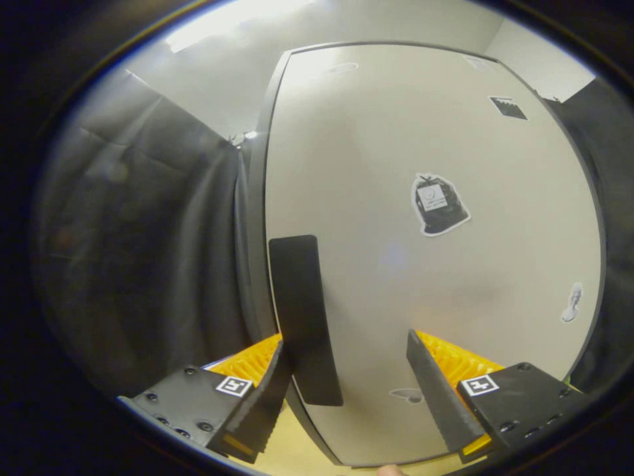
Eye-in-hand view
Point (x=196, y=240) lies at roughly 68.7 cm from the camera.
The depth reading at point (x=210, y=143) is 79.5 cm.
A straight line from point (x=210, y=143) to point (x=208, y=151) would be 5.3 cm long.
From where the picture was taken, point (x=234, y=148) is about 95.7 cm away.
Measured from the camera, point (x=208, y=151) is 78.6 cm away.
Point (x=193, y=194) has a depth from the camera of 70.1 cm.
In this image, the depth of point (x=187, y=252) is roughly 64.9 cm.
